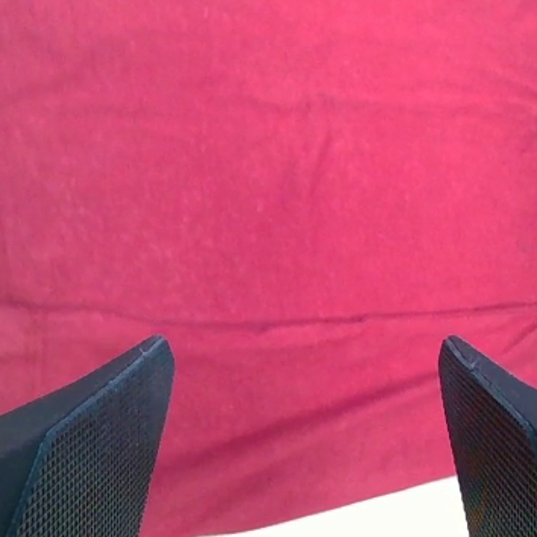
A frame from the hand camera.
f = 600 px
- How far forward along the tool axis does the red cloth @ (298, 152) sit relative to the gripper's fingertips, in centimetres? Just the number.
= 20.9
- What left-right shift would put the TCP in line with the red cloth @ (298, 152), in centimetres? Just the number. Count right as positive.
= -1.1
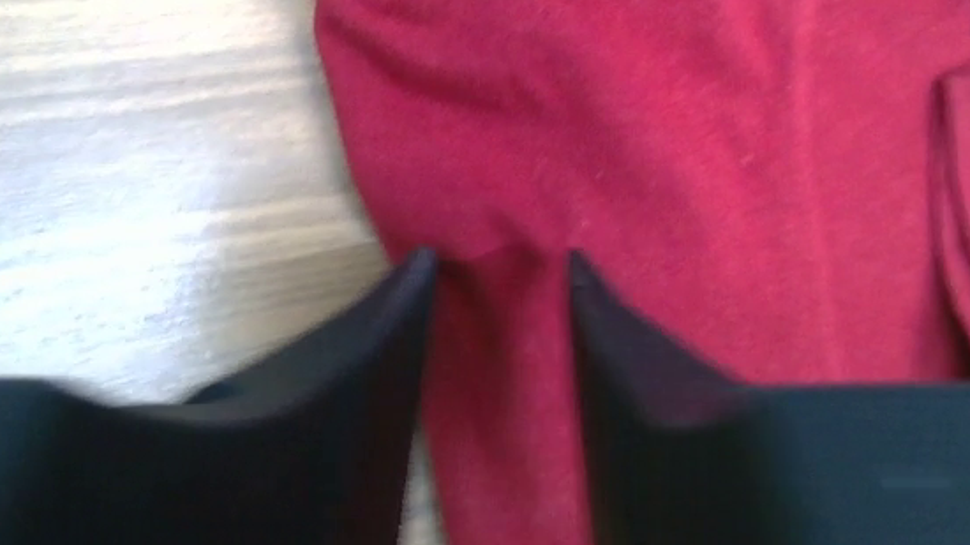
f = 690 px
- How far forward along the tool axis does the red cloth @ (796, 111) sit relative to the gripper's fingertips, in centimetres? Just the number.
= 4.7
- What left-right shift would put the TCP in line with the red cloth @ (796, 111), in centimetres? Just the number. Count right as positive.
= 7.8
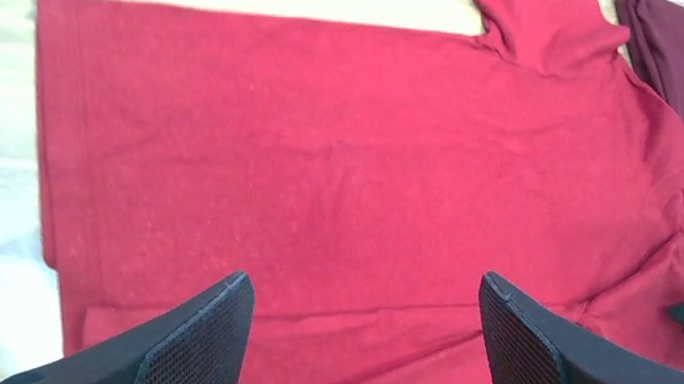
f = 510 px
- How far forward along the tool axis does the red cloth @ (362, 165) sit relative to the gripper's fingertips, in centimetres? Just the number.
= 23.4
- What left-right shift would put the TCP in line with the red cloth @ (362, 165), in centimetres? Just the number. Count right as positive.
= -1.3
